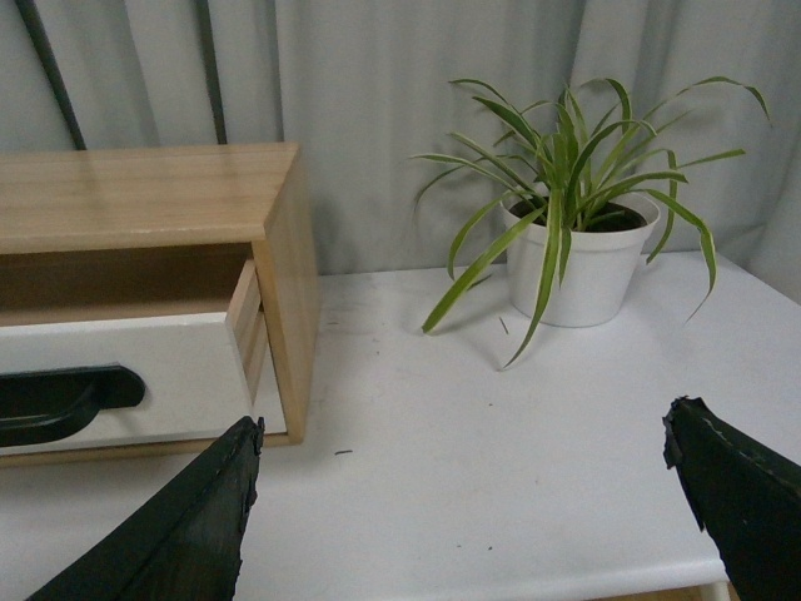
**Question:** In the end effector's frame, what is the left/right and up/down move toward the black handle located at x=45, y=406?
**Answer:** left: 7.4 in / down: 3.9 in

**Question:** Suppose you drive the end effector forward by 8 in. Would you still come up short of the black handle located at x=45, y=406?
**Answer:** no

